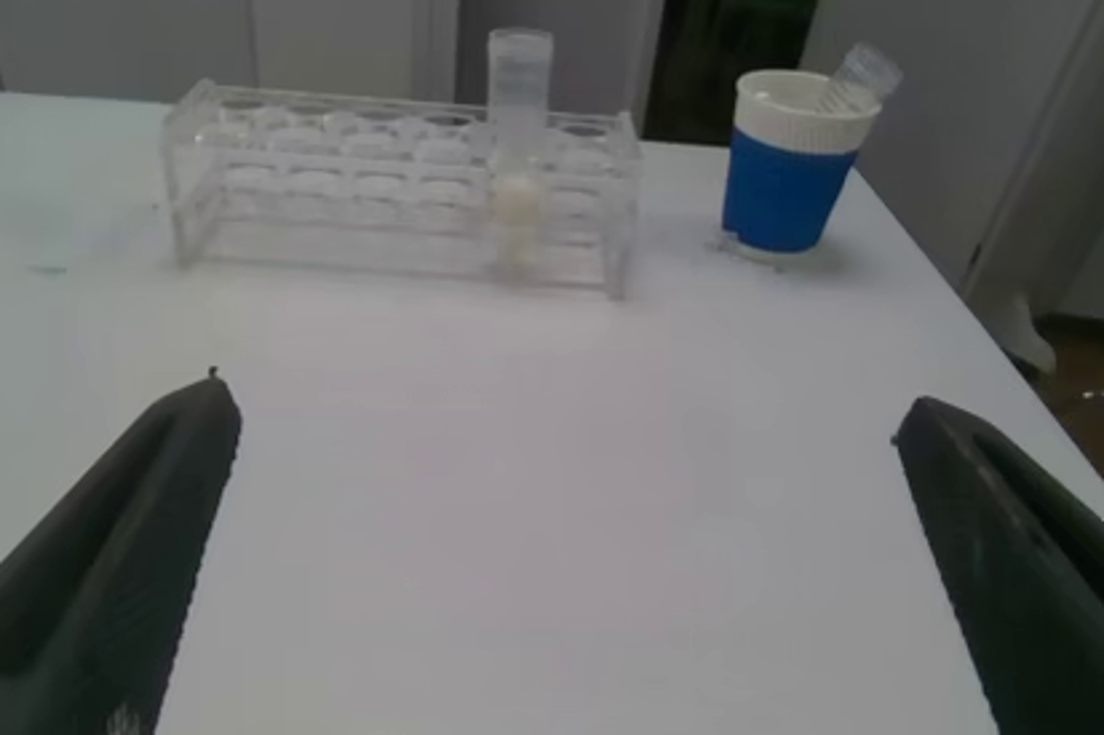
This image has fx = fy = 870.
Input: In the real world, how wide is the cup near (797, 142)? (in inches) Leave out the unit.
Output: 2.4
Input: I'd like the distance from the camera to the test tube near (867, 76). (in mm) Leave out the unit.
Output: 469
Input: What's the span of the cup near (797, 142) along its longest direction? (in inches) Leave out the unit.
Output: 4.0
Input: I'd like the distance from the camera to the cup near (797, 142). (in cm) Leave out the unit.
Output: 45.7
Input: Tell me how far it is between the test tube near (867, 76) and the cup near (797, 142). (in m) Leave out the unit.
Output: 0.060
